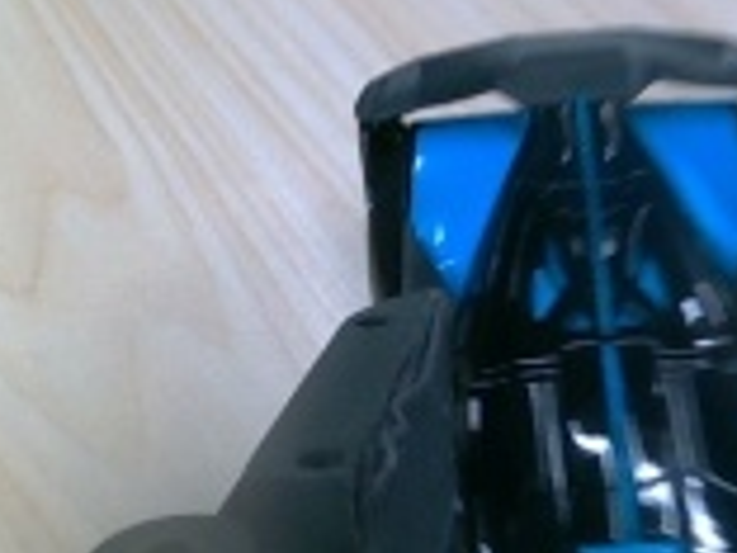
Input: Please determine whether point column 507, row 215 is closer to the camera than point column 106, row 427. (Y/N)
Output: Y
Input: Check whether the distance from the camera to point column 238, row 389 exceeds 25 cm. (Y/N)
Output: N
Input: What is the Euclidean distance between point column 106, row 427 and point column 715, row 82 (cm)?
Output: 10.9
Input: How far would I have to move to get from point column 248, row 139 to point column 507, row 215 in a straight line (cm)?
Output: 7.5
Input: does point column 248, row 139 sit further than 10 cm away from the lens
(Y/N)
Output: Y
